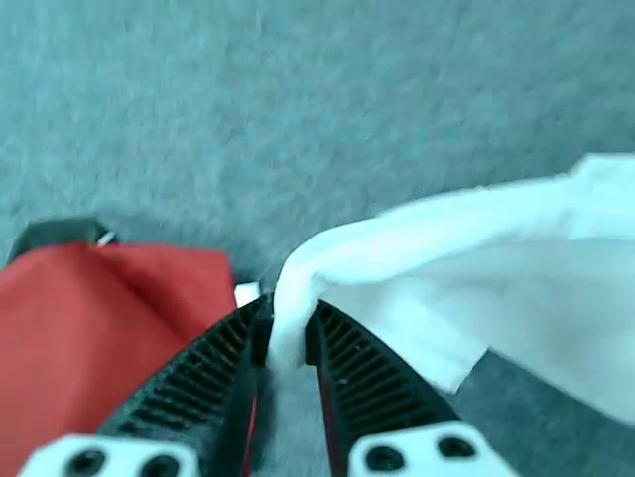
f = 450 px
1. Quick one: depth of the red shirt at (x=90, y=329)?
I'd estimate 25.0 cm.
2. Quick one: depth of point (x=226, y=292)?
I'd estimate 30.3 cm.
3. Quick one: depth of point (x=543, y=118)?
I'd estimate 33.8 cm.
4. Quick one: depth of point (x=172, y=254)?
I'd estimate 30.2 cm.
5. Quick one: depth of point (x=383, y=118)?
I'd estimate 35.5 cm.
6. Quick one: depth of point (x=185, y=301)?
I'd estimate 29.6 cm.
